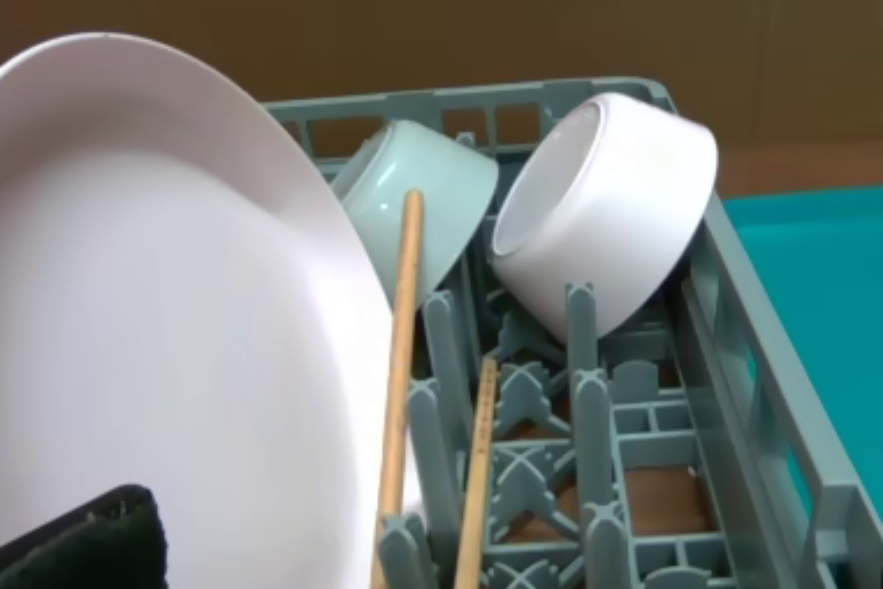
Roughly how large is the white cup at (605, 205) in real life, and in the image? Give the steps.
True size ≈ 10.1 cm
Opposite edges: (534, 314), (667, 113)
Size in pixels = √((667 − 534)² + (314 − 113)²) = 241 px
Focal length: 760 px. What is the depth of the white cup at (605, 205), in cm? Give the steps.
Depth = focal length × true size ÷ size in pixels = 760 × 10.1 ÷ 241 = 31.9 cm
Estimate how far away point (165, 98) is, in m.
0.21
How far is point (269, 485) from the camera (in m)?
0.21
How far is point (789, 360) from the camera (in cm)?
21.5
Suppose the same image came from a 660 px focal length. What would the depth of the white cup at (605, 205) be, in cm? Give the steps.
Depth = focal length × true size ÷ size in pixels = 660 × 10.1 ÷ 241 = 27.7 cm
